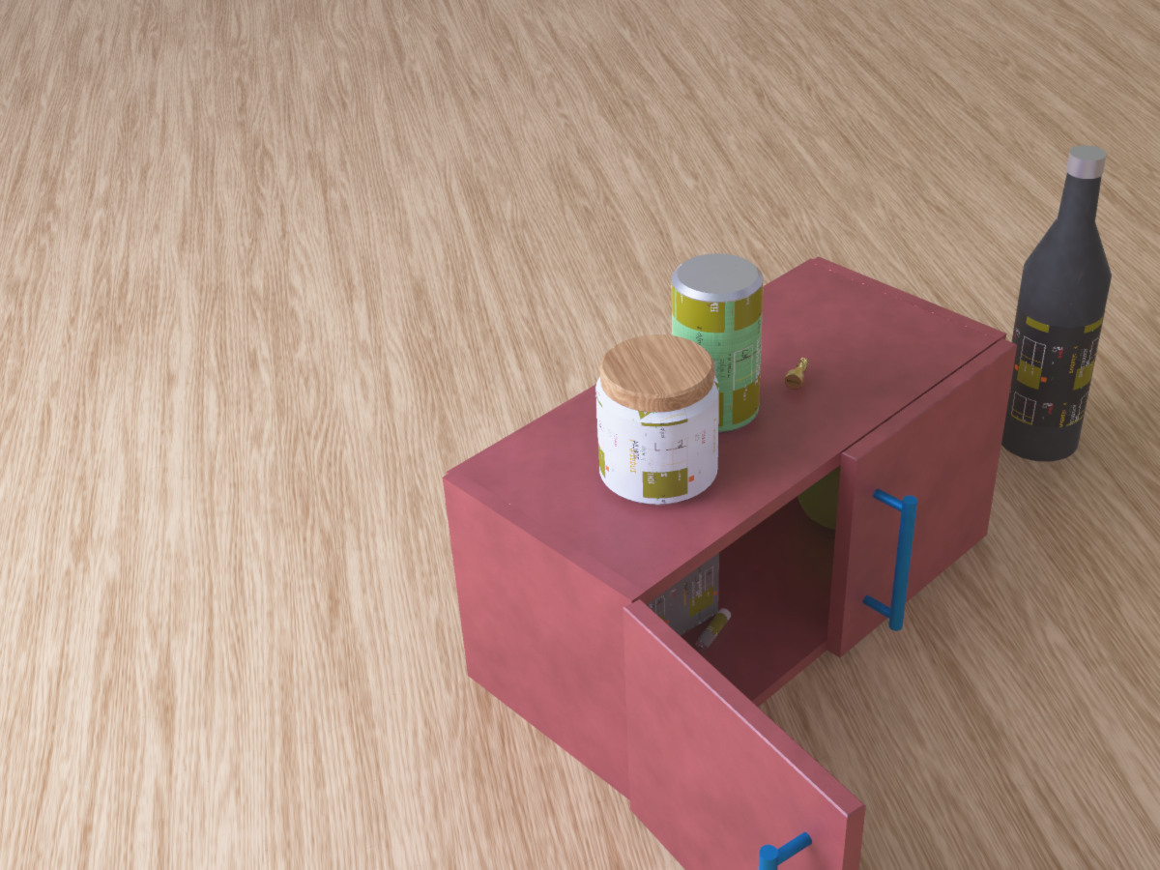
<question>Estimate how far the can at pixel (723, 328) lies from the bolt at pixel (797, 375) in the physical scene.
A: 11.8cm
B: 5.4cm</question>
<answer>A</answer>
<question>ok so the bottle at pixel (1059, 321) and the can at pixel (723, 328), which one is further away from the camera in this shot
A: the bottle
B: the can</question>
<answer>A</answer>
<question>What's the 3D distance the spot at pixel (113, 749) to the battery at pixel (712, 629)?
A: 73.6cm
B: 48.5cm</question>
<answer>B</answer>
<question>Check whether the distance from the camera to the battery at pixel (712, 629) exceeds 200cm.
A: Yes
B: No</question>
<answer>B</answer>
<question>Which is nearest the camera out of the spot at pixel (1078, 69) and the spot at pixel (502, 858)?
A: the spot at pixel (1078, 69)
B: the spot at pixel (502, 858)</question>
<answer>B</answer>
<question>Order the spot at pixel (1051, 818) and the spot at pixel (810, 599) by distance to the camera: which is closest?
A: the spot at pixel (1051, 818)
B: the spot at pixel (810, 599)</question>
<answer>A</answer>
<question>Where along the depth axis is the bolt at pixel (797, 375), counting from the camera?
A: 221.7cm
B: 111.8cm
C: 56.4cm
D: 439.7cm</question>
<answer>B</answer>
